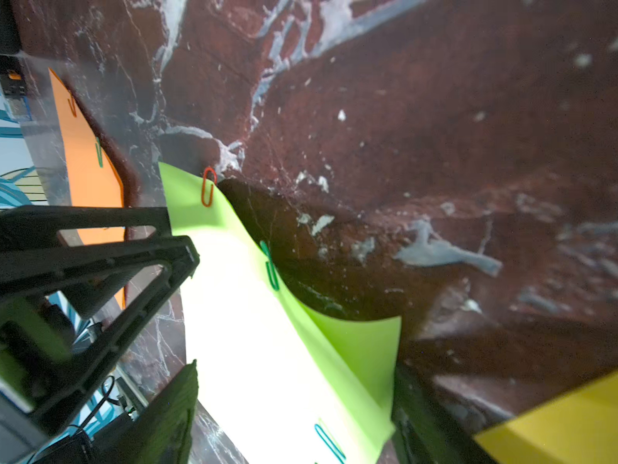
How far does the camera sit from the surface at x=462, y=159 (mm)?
68 mm
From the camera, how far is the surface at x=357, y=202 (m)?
0.088 m
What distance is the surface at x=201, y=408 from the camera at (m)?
0.246 m
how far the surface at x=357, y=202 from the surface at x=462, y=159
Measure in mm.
31 mm
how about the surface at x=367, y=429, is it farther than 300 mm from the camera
nope
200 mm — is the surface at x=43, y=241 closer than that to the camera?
yep
